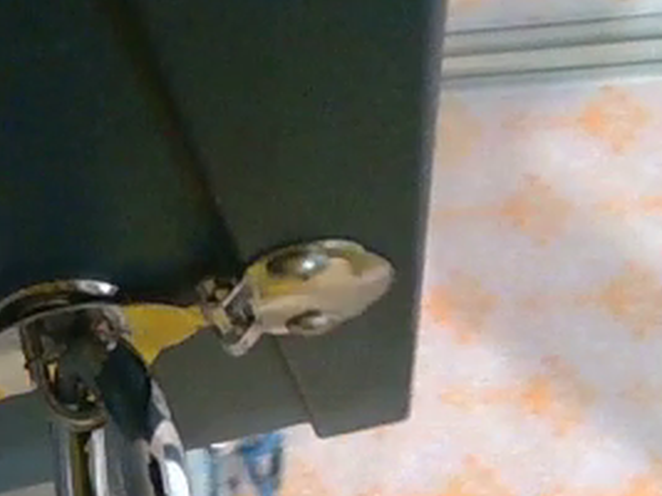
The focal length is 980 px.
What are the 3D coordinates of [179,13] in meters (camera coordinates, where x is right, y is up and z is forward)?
(-0.009, 0.013, 0.056)

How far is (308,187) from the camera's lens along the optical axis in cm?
7.7

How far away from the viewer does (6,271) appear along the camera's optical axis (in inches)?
3.16

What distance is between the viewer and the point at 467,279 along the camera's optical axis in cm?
75.8

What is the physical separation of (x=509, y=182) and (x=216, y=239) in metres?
0.72

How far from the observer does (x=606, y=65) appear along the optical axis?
0.80 metres

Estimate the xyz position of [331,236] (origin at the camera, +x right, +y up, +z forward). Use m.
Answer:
(0.000, 0.001, 0.085)

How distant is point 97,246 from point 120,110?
19mm

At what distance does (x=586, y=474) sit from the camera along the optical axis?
0.70 metres

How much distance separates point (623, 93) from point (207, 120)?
0.78 metres

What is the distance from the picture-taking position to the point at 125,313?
0.09 m

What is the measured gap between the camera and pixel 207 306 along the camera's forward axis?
0.301 ft

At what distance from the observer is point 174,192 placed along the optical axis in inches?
2.88

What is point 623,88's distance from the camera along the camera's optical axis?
802 mm

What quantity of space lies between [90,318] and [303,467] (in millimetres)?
646

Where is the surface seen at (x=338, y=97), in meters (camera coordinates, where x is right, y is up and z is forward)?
(0.000, 0.010, 0.067)

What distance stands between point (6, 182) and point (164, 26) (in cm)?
1.9
